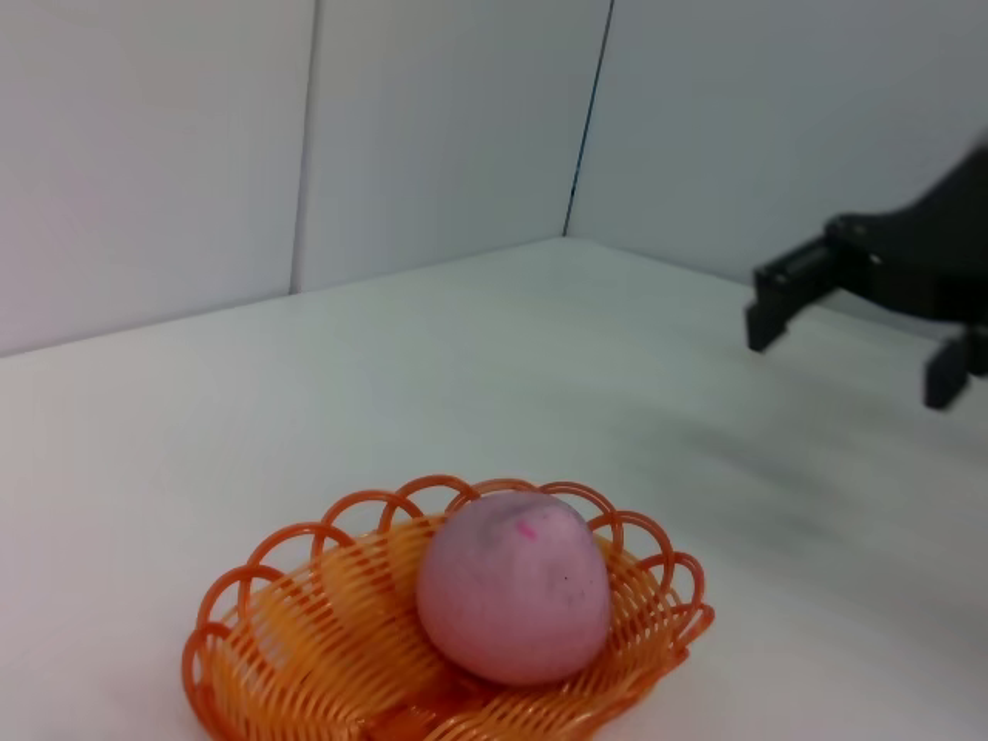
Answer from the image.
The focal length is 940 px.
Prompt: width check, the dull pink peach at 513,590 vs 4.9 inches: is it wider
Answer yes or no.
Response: No

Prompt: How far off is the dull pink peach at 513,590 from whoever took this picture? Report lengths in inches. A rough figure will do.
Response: 11 inches

